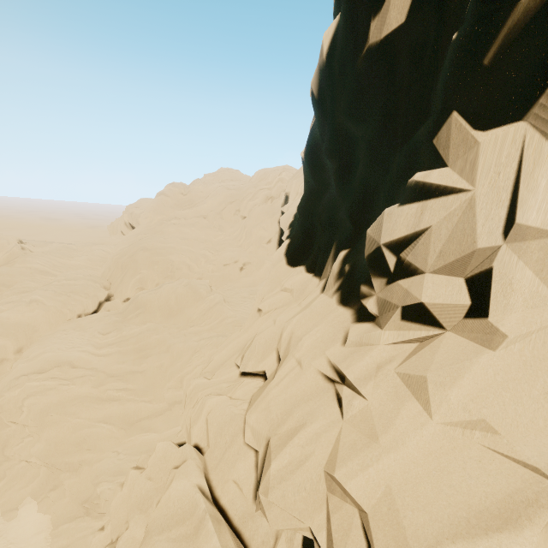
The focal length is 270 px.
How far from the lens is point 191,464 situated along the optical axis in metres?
6.33

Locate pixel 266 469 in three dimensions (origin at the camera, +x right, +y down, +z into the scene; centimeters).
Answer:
(-13, 341, 477)

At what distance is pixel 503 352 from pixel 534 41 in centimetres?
364

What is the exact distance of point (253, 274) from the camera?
34875mm

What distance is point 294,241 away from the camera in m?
12.5

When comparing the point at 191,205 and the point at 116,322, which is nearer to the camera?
the point at 116,322

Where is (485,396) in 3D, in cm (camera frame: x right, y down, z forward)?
(275, 159, 356)

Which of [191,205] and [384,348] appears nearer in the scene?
[384,348]

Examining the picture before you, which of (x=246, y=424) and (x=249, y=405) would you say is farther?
(x=249, y=405)

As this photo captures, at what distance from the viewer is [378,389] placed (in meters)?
4.55

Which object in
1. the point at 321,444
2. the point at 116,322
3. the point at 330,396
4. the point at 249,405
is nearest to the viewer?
the point at 321,444

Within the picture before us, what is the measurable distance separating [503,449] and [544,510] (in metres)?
0.59

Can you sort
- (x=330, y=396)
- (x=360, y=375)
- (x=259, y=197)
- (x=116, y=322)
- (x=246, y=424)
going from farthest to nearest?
(x=259, y=197)
(x=116, y=322)
(x=246, y=424)
(x=330, y=396)
(x=360, y=375)

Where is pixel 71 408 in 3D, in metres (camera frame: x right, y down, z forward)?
(-14.69, 9.78, 19.88)

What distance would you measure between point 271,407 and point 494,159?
5582 mm

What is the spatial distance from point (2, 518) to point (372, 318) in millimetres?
29626

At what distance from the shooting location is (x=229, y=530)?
5.29 metres

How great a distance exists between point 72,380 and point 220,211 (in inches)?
987

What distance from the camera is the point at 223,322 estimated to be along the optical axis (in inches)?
944

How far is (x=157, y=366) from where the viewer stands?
22.3m

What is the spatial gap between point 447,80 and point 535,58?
903mm

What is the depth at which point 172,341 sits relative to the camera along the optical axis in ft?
75.7

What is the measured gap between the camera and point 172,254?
3234 centimetres
